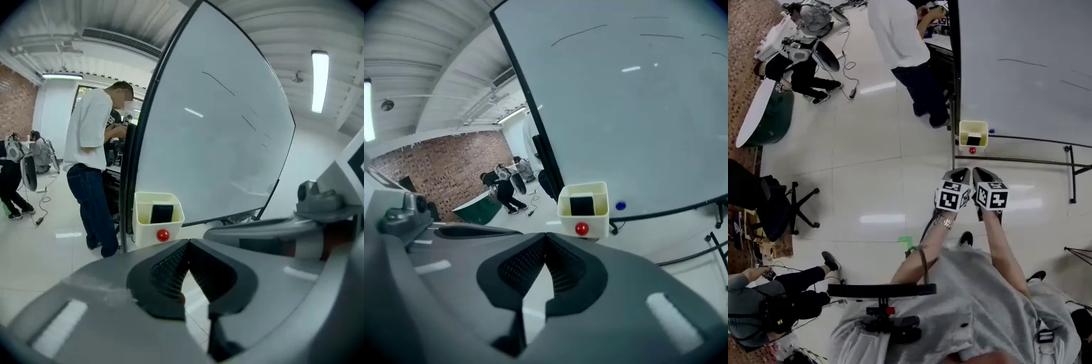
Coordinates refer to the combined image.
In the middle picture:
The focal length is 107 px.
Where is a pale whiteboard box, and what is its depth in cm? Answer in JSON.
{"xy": [598, 225], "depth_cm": 20.8}
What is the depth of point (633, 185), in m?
0.241
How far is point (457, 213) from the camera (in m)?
1.889
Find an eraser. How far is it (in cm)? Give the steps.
Position in the image: (582, 204)
Edge pixels: (570, 204), (593, 204)
Span in the image = 593 - 570 = 23 px
Physical span: about 5.2 cm
Depth = focal length * physical span / span in the image = 107 * 5.2 / 23 = 24.2 cm
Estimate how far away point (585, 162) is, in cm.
27.0
